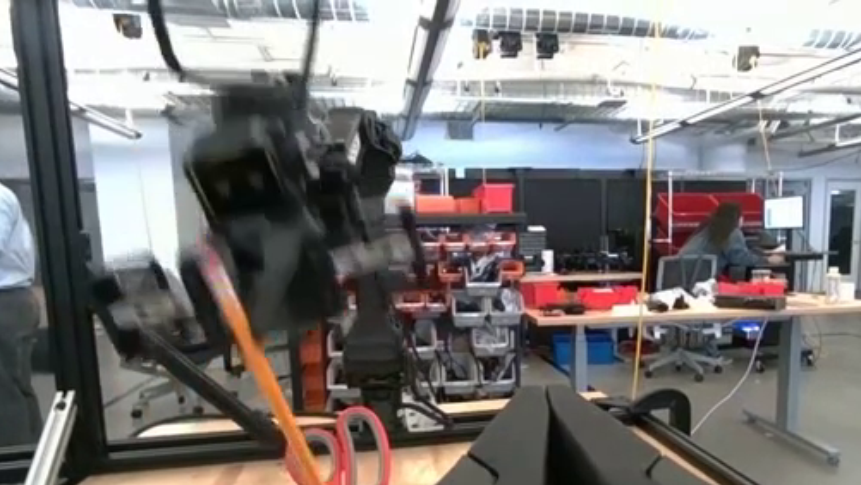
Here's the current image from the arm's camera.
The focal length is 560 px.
From the fingertips, the distance to the orange pencil comes to 233 mm.
